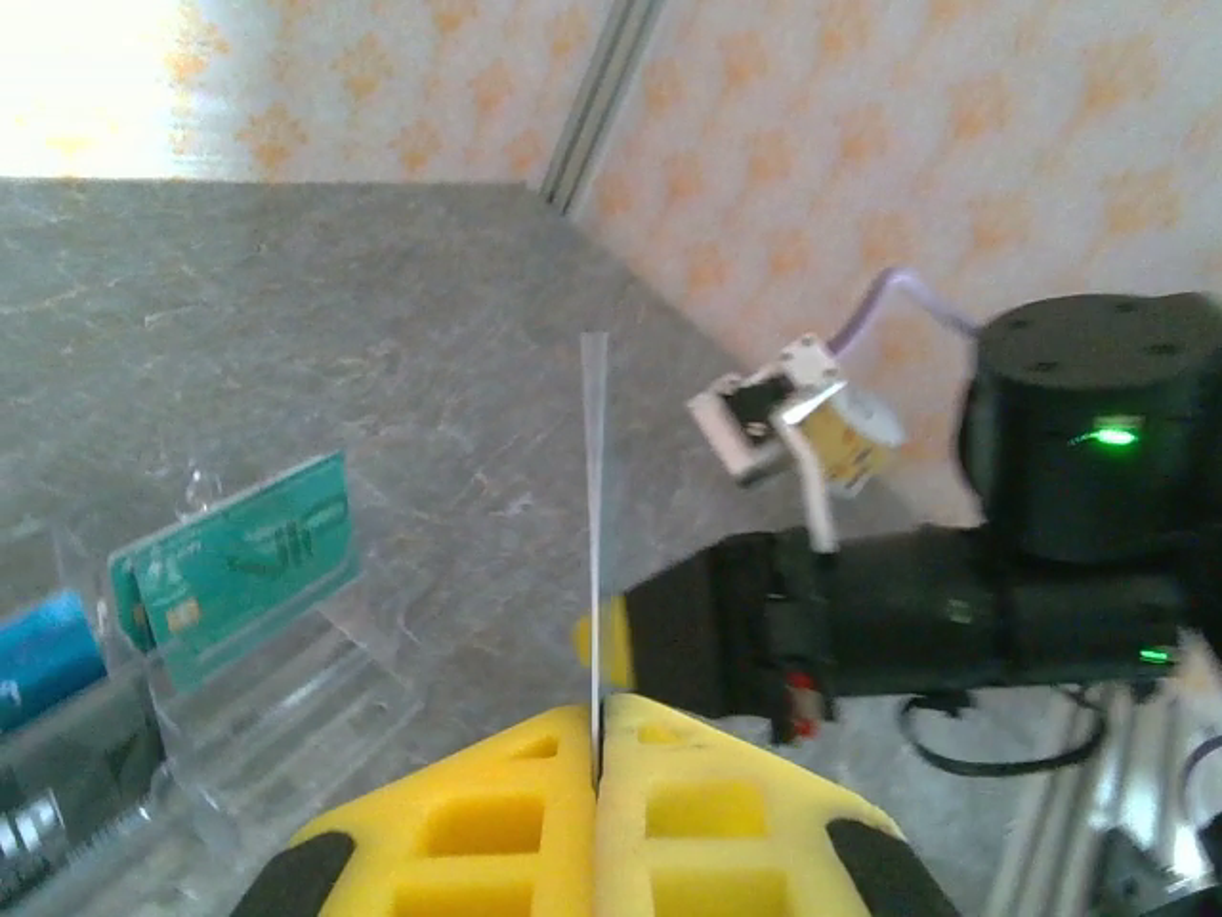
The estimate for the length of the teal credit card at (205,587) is 9.0 cm.
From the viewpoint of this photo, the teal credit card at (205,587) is 25.4 cm away.
